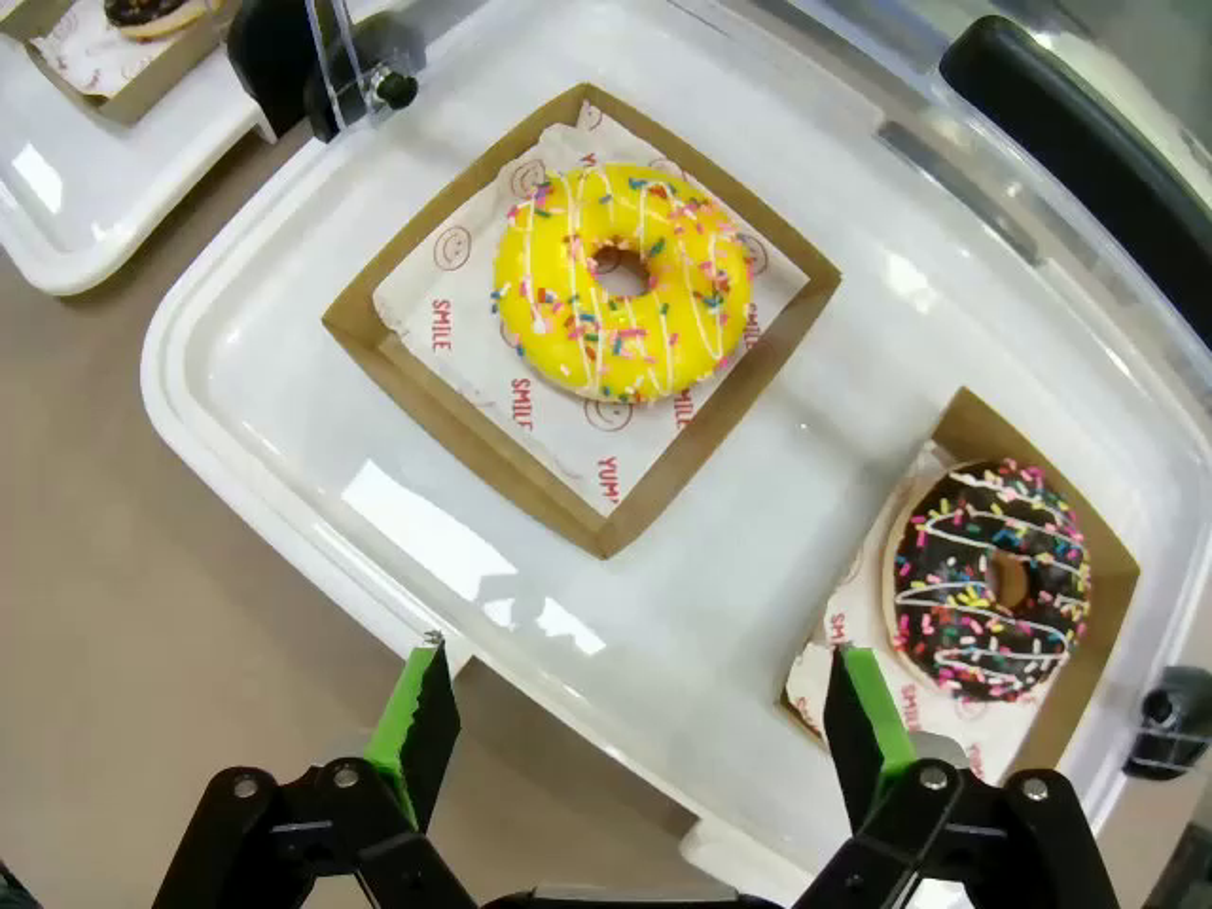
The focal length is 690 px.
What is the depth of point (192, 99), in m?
0.251
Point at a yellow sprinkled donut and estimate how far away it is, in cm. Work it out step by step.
Location: (612, 349)
Endpoints: (494, 269), (748, 297)
Apparent size = sqrt((748 - 494)^2 + (297 - 269)^2) = 256 px
Actual size ≈ 9.1 cm
Distance = focal length * actual size / apparent size = 690 * 9.1 / 256 = 24.5 cm
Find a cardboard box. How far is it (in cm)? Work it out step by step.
Location: (430, 402)
Endpoints: (444, 189), (729, 431)
Apparent size = sqrt((729 - 444)^2 + (431 - 189)^2) = 374 px
Actual size ≈ 13.8 cm
Distance = focal length * actual size / apparent size = 690 * 13.8 / 374 = 25.5 cm
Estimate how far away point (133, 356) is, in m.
0.243
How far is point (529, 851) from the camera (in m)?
0.231
